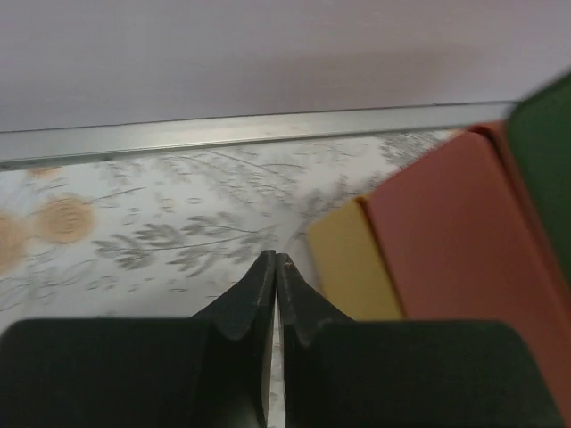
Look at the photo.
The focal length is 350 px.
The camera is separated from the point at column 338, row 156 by 0.268 meters.
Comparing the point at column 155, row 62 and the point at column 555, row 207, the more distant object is the point at column 155, row 62.
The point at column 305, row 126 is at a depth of 0.285 meters.
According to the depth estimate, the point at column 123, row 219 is 0.207 meters from the camera.
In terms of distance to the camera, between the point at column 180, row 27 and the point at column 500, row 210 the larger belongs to the point at column 180, row 27.
